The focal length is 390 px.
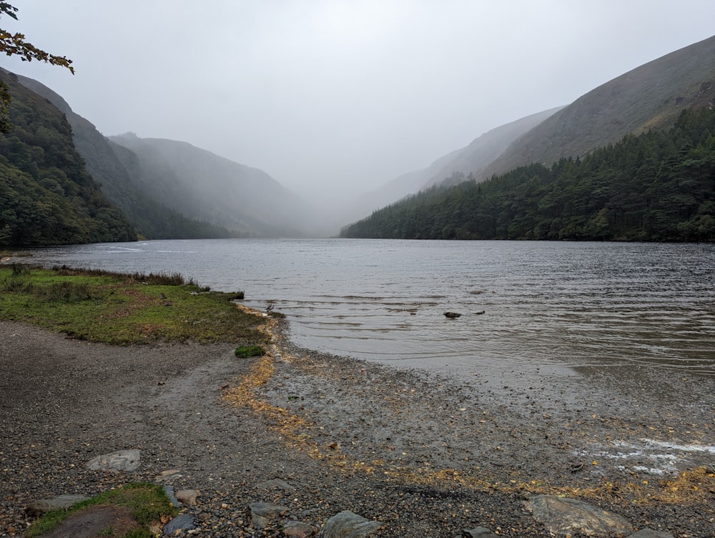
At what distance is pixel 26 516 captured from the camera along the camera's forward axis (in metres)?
5.54

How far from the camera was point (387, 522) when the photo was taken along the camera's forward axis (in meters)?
5.82

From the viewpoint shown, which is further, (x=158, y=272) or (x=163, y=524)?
(x=158, y=272)

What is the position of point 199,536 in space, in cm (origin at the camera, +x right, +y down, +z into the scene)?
(-218, 368, 532)

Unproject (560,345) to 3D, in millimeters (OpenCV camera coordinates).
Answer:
(9241, 3488, 17656)

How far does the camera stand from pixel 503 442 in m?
8.76

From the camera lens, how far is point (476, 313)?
24.8m

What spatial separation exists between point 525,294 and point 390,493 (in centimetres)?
2897

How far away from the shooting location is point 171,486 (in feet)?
21.6

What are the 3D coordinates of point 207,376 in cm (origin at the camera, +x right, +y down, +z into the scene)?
(-514, 371, 1330)

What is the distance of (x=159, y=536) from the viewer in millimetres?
5285

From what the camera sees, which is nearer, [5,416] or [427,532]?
[427,532]

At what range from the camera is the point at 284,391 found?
12023 mm

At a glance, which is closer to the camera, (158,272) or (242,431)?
(242,431)

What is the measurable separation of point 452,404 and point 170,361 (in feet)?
35.1

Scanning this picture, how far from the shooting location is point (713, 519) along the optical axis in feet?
19.8

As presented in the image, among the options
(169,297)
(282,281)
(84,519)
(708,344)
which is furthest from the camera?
(282,281)

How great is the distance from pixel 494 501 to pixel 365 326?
15.6 metres

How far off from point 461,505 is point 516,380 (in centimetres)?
793

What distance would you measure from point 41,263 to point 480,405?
224 ft

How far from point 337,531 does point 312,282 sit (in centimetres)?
3710

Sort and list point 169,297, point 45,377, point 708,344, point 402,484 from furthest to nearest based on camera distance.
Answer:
point 169,297 → point 708,344 → point 45,377 → point 402,484

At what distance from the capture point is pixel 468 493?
6.68 meters
